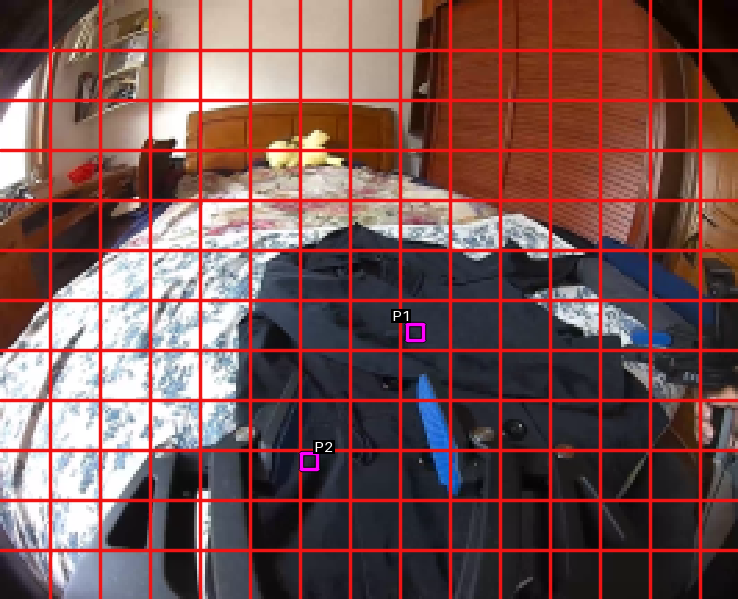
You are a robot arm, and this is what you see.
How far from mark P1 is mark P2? 8.2 inches
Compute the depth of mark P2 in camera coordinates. 7.4 inches
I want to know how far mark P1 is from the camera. 13.7 inches
